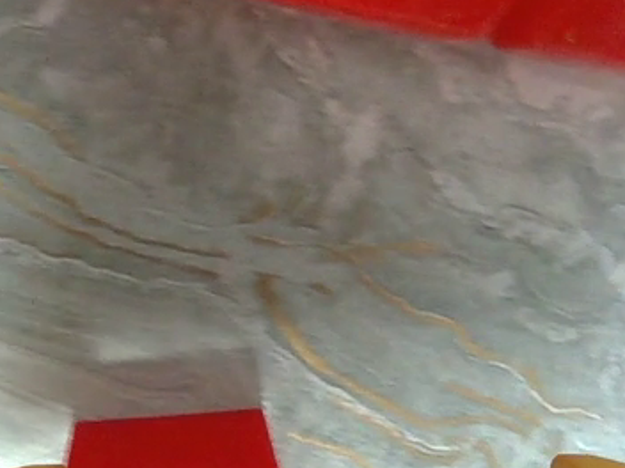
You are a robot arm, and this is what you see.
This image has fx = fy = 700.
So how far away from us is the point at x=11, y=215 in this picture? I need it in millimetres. Estimated at 101 mm.
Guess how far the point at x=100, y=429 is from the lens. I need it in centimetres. It's 11.0 cm away.
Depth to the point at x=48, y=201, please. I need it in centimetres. It's 10.2 cm away.
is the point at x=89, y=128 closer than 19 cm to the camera Yes.
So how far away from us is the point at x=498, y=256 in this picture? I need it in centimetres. Estimated at 12.0 cm.
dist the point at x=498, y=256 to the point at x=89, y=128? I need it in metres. roughly 0.070 m
